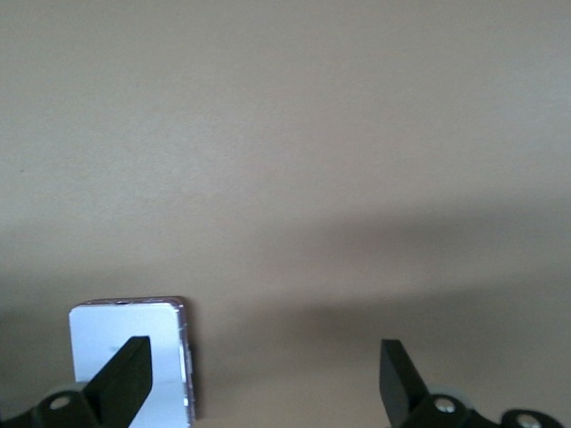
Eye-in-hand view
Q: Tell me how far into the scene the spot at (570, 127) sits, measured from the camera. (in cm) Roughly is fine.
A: about 24 cm
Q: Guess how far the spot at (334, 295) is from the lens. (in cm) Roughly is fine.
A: about 26 cm
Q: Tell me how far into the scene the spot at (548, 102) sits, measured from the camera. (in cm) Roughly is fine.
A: about 24 cm
